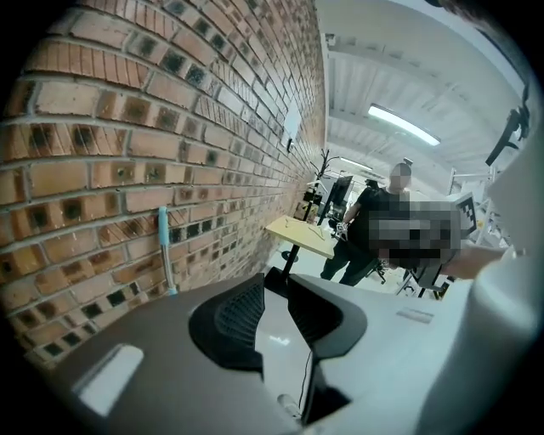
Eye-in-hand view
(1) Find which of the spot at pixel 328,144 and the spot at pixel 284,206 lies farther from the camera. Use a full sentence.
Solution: Looking at the spot at pixel 328,144 and the spot at pixel 284,206, the one further back is the spot at pixel 328,144.
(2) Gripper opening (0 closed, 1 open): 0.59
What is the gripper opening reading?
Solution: The gripper opening reading is 0.59.
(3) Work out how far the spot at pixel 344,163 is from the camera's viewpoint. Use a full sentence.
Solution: The camera sees the spot at pixel 344,163 at a depth of 395.4 centimeters.
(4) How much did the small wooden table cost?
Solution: Can't tell from a photo
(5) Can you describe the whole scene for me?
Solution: This is an indoor workspace with a brick wall on the left and a white ceiling with strip lighting. A person in dark clothes stands near a small light wooden table, with equipment around them. The dark jaws of a gripper are in the foreground, above a pale surface.
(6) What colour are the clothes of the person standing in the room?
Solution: Black or very dark
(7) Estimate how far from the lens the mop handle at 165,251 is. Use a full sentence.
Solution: Looking through the camera, the mop handle at 165,251 is about 27.5 centimeters away.
